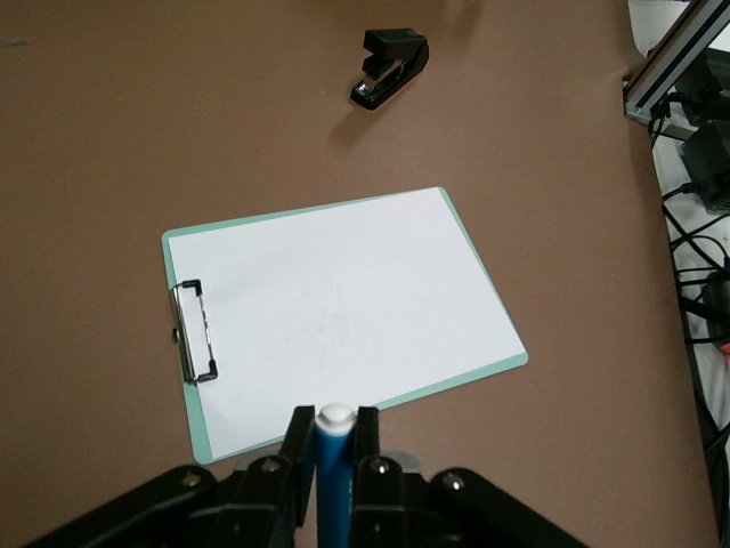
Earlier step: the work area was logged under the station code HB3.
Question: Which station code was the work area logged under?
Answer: The work area was logged under station code HB3.

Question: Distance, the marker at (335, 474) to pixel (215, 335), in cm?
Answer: around 26.3 cm

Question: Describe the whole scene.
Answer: A black gripper holds a blue cylindrical item with a white end over a brown surface. In front of it is a green-edged clipboard with a white sheet of paper, and a black stapler lies beyond that. Black cables and equipment are visible along the right side.

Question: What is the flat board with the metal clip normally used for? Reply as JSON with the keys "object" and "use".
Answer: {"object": "clipboard", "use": "holding paper in place and giving a firm surface to write on"}

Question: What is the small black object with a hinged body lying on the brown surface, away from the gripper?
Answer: A stapler

